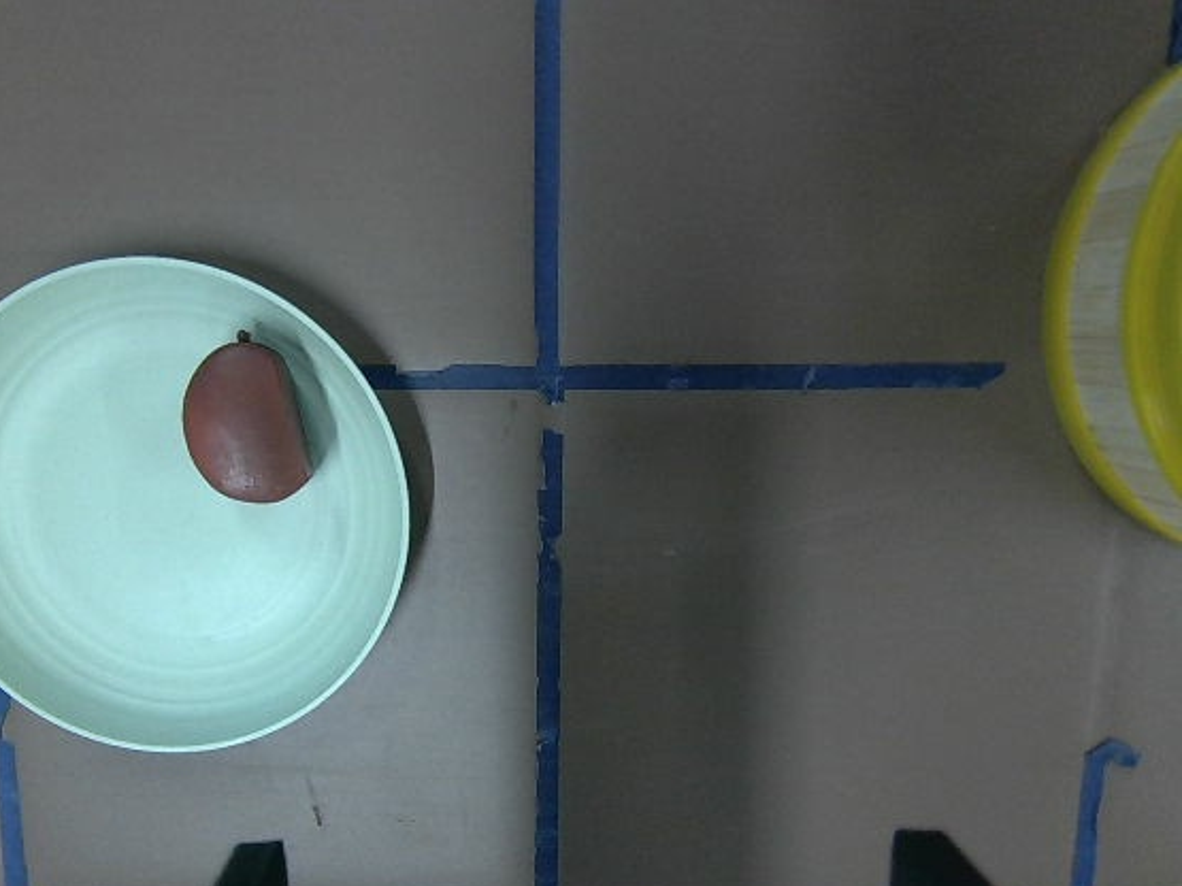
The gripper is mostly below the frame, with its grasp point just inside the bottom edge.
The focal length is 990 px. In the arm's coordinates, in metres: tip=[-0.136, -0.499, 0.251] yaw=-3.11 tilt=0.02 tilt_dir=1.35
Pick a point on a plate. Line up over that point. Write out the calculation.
Plate: pixel (152, 612)
Going straight down, the gripper lands at: (543, 562)
Gap right in the picture ≈ -0.168 m
Gap up in the picture ≈ -0.018 m
Picture right, in the arm's axes = (cos(yaw), sin(yaw)) = (cos(-3.11), sin(-3.11)) = (-1.000, -0.032)
Picture up, in the arm's axes = (-sin(yaw), cos(yaw)) = (0.032, -1.000)
Move = gap right · picture right + gap up · picture up = -0.168 · (-1.000, -0.032) + (-0.018) · (0.032, -1.000) = (0.167, 0.023) m
Target = tip + move = (-0.136, -0.499) + (0.167, 0.023) = (0.031, -0.476) m
Distance to move = √(0.167² + 0.023²) = 0.169 m
Lined up before the move (within 0.02 m)? 0.169 ≥ 0.02, so no
